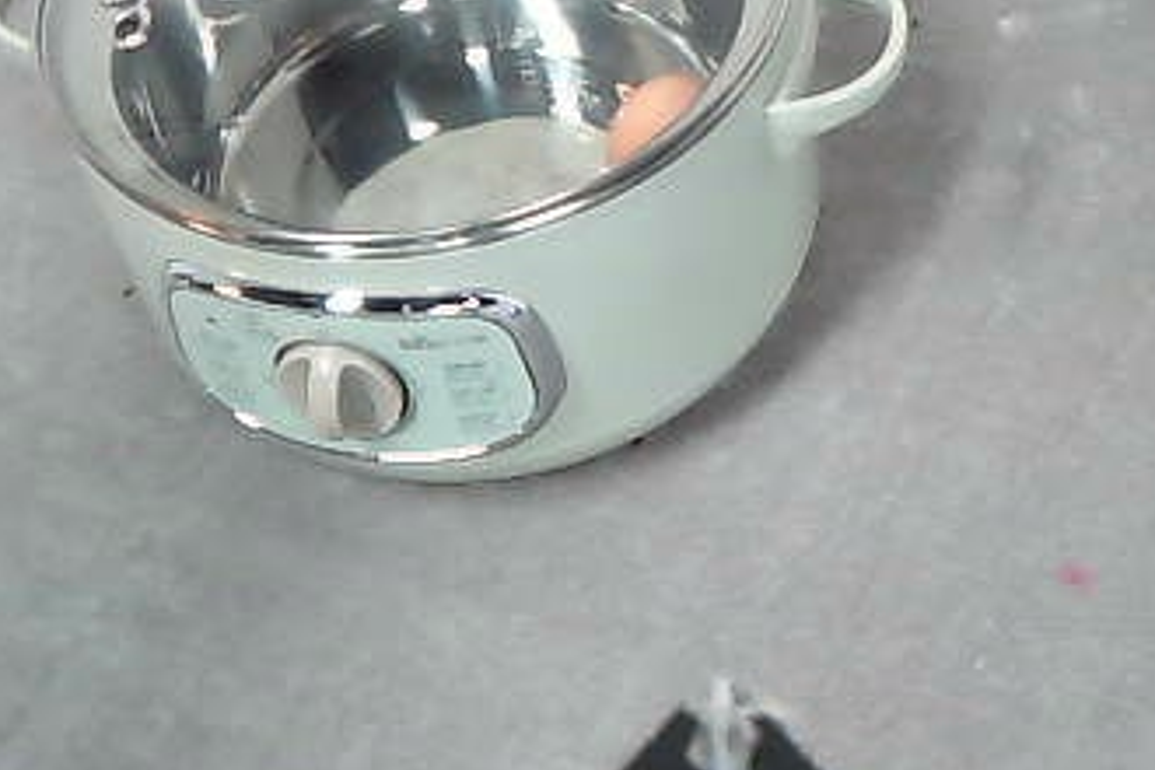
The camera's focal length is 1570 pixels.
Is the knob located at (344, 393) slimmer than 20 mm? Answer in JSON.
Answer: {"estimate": false}
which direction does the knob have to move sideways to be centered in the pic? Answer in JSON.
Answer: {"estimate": "right"}
